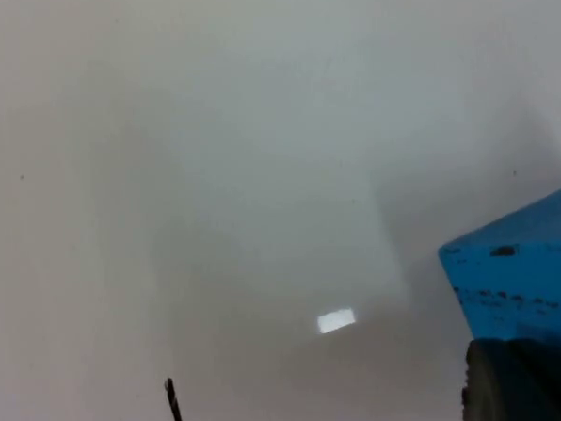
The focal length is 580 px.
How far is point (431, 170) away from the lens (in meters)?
0.155

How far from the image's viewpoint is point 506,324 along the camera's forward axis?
0.124m

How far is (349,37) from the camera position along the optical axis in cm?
15.6

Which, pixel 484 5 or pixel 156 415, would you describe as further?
pixel 484 5

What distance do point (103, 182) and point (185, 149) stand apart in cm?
2.1

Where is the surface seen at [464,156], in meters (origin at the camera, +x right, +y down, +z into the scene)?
(0.050, -0.015, 0.158)

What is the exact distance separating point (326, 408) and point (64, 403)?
0.061 m

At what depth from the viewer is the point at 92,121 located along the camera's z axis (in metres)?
0.141

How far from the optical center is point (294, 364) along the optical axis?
0.142 meters

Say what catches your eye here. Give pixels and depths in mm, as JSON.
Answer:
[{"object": "blue cube", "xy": [525, 274], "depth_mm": 112}]

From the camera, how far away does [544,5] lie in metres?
0.169

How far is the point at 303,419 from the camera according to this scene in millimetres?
140

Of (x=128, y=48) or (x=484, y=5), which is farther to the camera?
(x=484, y=5)

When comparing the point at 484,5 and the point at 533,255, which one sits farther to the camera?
the point at 484,5

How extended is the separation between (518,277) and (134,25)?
0.107m

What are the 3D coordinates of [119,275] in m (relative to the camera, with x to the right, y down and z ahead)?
(-0.038, 0.015, 0.137)

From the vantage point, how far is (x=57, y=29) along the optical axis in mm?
142

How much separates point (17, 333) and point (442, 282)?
0.343 feet
